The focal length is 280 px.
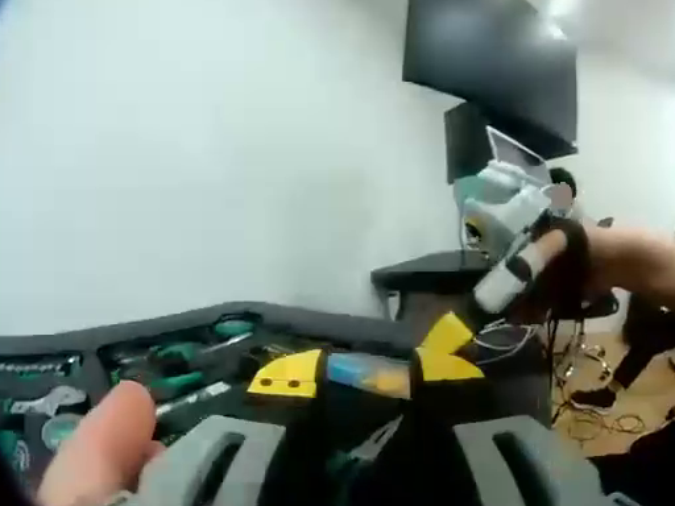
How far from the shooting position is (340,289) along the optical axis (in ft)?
3.660

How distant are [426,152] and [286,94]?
116.8cm

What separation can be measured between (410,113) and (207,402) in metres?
1.759

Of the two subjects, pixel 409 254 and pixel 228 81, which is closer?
pixel 228 81

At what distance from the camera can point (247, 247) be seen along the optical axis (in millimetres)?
774

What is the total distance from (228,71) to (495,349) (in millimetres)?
920

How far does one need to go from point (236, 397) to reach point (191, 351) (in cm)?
13.7

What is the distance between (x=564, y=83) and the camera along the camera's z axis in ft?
1.469

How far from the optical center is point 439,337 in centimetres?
20.5

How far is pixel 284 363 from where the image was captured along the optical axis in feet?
0.320

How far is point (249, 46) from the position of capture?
0.696 metres

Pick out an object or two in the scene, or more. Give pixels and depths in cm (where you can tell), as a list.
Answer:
- dark wall screen [491,38]: 36.7 cm
- open toolbox [28,348]
- dark desk [430,270]: 110.5 cm

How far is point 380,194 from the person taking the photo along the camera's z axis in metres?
1.303

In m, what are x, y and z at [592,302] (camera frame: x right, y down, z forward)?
(0.232, 0.054, 0.174)

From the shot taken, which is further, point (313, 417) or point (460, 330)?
point (460, 330)

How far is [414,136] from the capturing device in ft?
5.171

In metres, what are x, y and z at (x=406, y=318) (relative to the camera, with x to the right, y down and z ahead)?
(0.337, 0.330, 1.332)

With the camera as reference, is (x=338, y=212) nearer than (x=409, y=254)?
Yes
